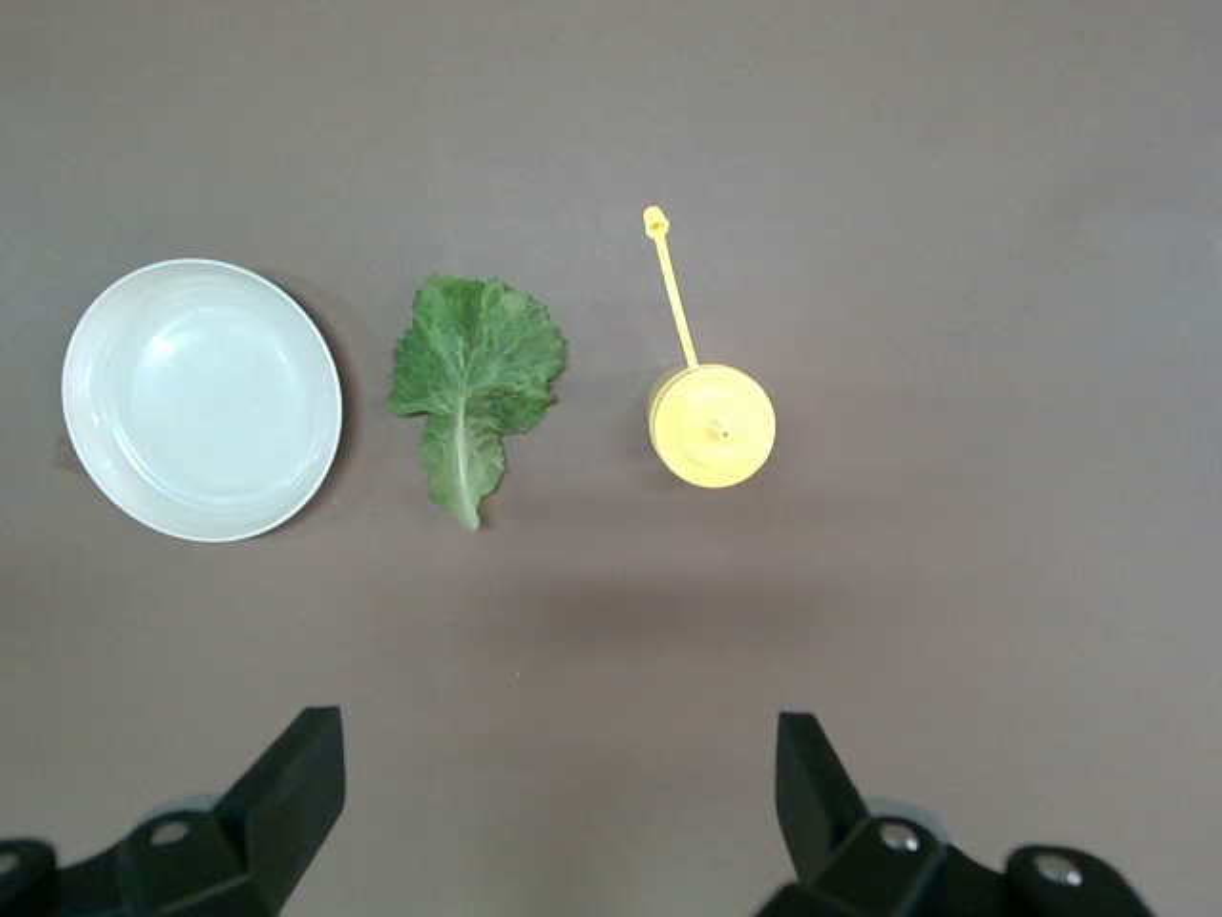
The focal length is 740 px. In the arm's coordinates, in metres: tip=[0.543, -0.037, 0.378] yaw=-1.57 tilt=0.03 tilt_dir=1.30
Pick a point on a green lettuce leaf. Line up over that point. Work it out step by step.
Green lettuce leaf: at (482, 348)
Where the gripper would land: (608, 486)
Error right in the picture ≈ -0.087 m
Error up in the picture ≈ 0.100 m
Picture right, in the arm's axes = (cos(yaw), sin(yaw)) = (cos(-1.57), sin(-1.57)) = (0.001, -1.000)
Picture up, in the arm's axes = (-sin(yaw), cos(yaw)) = (1.000, 0.001)
Move = error right × picture right + error up × picture up = -0.087 × (0.001, -1.000) + 0.100 × (1.000, 0.001) = (0.100, 0.087) m
Target = tip + move = (0.543, -0.037) + (0.100, 0.087) = (0.643, 0.050) m
Distance to move = √(0.100² + 0.087²) = 0.133 m
Lined up to begin with (within 0.02 m)? 0.133 ≥ 0.02, so no
